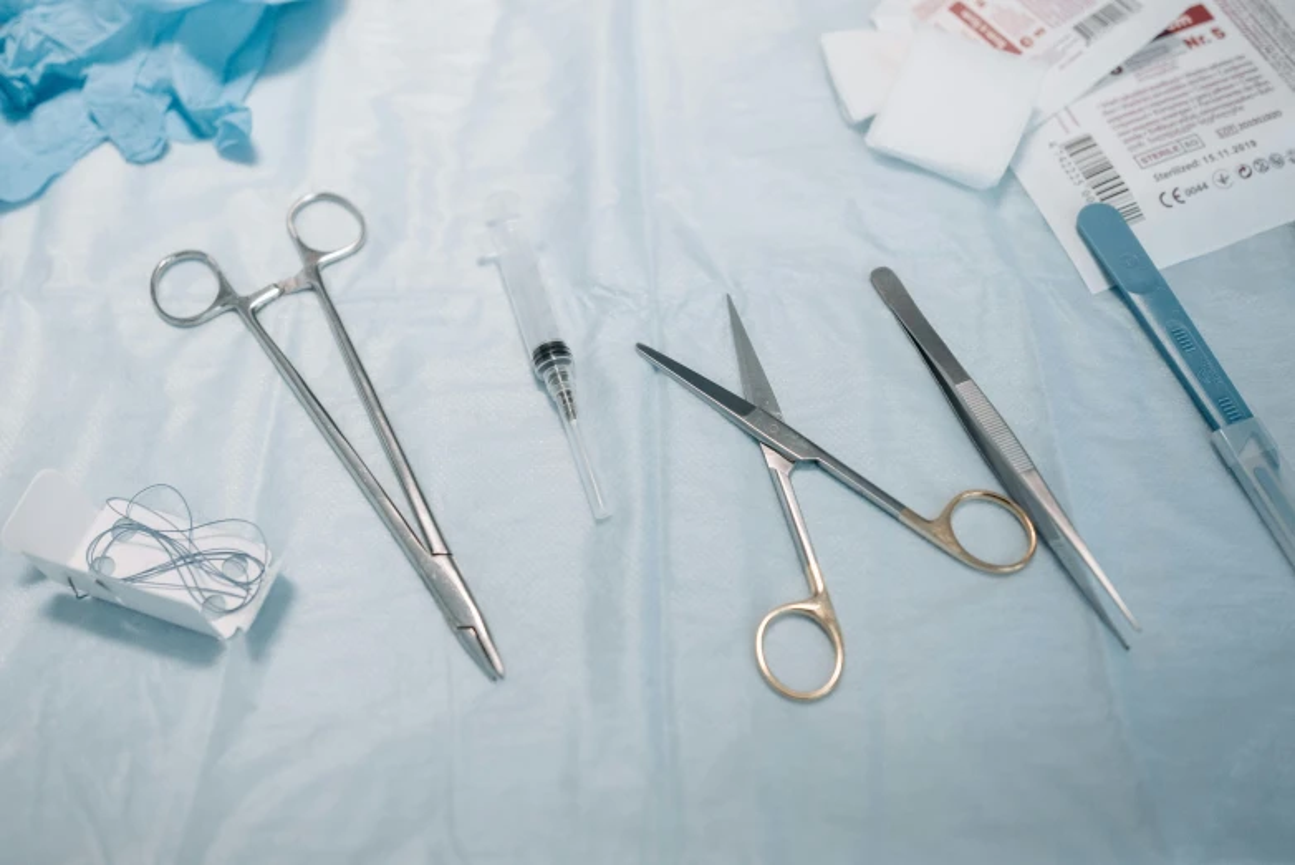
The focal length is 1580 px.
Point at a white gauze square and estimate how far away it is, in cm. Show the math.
Position in the image: (958, 108)
Edge pixels: (868, 140), (1047, 70)
Apparent size = √((1047 - 868)² + (140 - 70)²) = 192 px
True size ≈ 7.1 cm
Depth = focal length · true size / apparent size = 1580 · 7.1 / 192 = 58.4 cm
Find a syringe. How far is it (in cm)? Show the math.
Position in the image: (542, 333)
Edge pixels: (495, 198), (601, 519)
Apparent size = √((601 - 495)² + (519 - 198)²) = 338 px
True size ≈ 11.7 cm
Depth = focal length · true size / apparent size = 1580 · 11.7 / 338 = 54.7 cm
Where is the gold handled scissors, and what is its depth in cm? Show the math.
Position in the image: (780, 471)
Edge pixels: (645, 345), (996, 574)
Apparent size = √((996 - 645)² + (574 - 345)²) = 419 px
True size ≈ 13.7 cm
Depth = focal length · true size / apparent size = 1580 · 13.7 / 419 = 51.7 cm
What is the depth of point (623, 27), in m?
0.628
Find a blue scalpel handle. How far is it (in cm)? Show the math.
Position in the image: (1161, 315)
Edge pixels: (1088, 206), (1234, 423)
Apparent size = √((1234 - 1088)² + (423 - 206)²) = 262 px
True size ≈ 9.1 cm
Depth = focal length · true size / apparent size = 1580 · 9.1 / 262 = 54.9 cm
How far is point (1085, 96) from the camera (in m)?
0.604
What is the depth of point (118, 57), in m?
0.594
